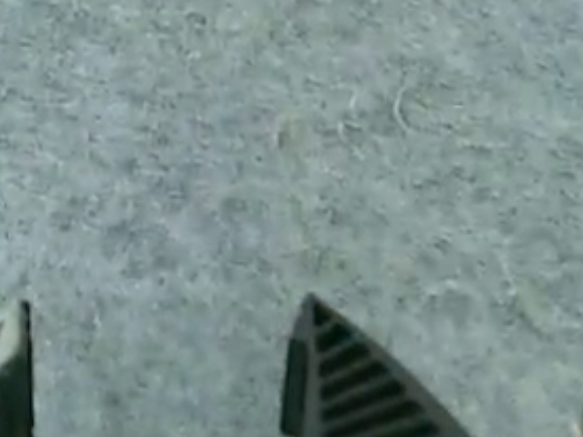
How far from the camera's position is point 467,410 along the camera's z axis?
22.7 centimetres

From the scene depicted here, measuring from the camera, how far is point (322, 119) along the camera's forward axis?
0.252m

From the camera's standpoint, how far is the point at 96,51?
9.49 inches

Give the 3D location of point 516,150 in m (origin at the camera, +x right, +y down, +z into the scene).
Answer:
(0.059, -0.018, 0.265)

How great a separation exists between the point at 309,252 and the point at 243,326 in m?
0.026

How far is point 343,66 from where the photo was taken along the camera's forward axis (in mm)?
262

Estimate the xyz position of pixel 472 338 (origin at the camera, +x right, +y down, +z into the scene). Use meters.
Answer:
(0.042, 0.028, 0.236)

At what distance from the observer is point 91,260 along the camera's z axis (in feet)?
0.705

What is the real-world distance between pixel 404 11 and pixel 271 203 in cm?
7.8

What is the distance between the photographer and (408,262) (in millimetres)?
240

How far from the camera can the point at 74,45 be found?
0.788ft

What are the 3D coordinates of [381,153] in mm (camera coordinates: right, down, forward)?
(23, -17, 253)

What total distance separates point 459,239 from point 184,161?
7.1 centimetres

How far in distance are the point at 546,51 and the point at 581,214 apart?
0.052 meters

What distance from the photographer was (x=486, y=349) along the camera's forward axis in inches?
9.27

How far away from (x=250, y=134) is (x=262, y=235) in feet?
0.094

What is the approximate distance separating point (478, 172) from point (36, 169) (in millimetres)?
114

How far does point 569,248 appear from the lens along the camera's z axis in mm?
255
